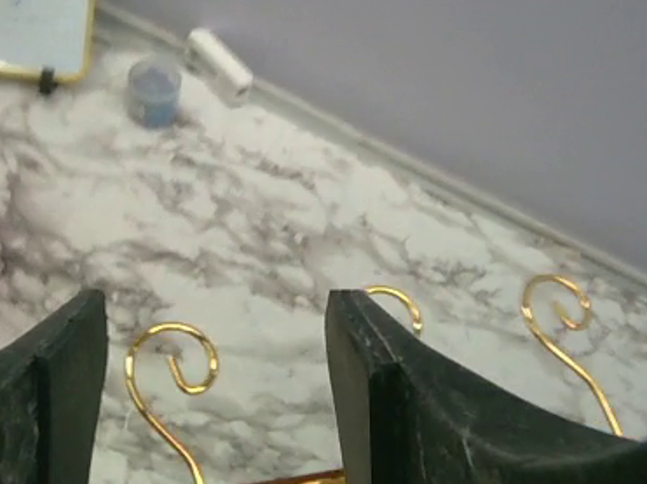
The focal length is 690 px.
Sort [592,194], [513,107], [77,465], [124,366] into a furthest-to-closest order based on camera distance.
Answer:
1. [592,194]
2. [513,107]
3. [124,366]
4. [77,465]

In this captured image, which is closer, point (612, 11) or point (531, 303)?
point (612, 11)

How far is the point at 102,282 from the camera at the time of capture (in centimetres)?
65.7

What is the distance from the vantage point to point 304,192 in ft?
2.548

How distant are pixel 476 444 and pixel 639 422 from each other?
75.5cm

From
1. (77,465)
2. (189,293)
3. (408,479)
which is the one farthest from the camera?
(189,293)

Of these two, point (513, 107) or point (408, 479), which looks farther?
point (513, 107)

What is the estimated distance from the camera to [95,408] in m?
0.128

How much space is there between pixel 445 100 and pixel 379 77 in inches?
3.06

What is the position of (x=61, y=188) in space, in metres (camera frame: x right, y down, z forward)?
(-0.275, -0.056, 0.696)

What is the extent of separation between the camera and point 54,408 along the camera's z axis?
0.328ft

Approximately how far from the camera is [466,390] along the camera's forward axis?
3.62 inches

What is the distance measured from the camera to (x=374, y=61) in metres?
0.768

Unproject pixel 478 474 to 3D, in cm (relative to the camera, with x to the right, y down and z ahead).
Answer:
(1.4, 2.0, 6.3)

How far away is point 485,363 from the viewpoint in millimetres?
726

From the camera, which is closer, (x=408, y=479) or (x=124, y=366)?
(x=408, y=479)

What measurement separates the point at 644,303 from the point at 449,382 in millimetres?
809

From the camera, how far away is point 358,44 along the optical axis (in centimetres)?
75.7

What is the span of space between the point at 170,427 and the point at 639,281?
0.565 meters

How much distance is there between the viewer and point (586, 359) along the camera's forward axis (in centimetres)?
76.3

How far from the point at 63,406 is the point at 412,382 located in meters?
0.055

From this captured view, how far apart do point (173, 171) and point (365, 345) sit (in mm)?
663

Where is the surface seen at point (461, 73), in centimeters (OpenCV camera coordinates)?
(14.4, -17.8, 73.6)
